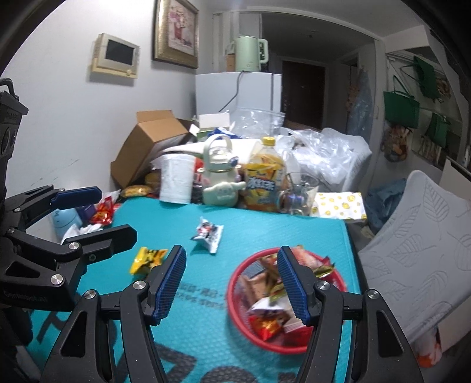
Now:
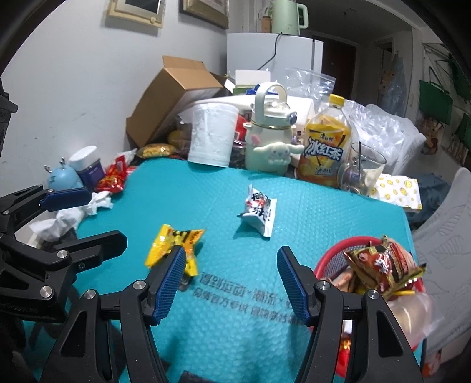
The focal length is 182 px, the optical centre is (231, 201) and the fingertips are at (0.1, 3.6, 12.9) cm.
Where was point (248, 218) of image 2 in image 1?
[199, 240]
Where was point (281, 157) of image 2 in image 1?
[227, 193]
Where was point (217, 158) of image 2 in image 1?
[180, 197]
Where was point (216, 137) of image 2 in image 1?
[178, 181]
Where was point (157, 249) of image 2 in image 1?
[137, 262]
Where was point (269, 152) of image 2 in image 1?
[216, 190]
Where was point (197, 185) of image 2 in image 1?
[165, 218]
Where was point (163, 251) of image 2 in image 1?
[141, 264]
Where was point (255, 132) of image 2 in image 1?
[205, 175]
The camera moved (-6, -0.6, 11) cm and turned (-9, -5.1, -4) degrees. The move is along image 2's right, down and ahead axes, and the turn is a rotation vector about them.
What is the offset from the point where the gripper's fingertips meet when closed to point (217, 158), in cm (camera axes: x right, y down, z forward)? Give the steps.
Match in image 1: (180, 197)
Lens distortion: too large to triangulate
Depth ≈ 34.6 cm
Right of the camera ≈ -2.7 cm
Down from the camera ≈ -8.4 cm
Offset = (right, down, depth) - fingertips = (-2.7, -8.4, 34.6) - (0.1, 3.6, 12.9) = (-2.8, -12.0, 21.7) cm
Is that point where the fingertips would close? no
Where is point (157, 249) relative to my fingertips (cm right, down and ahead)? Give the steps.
Match in image 1: (137, 262)
Lens distortion: too large to triangulate
Depth ≈ 21.1 cm
Right of the camera ≈ -9.4 cm
Down from the camera ≈ 6.0 cm
Offset = (right, down, depth) - fingertips = (-9.4, 6.0, 21.1) - (0.1, 3.6, 12.9) = (-9.5, 2.4, 8.2) cm
Is that point where the fingertips would close? no
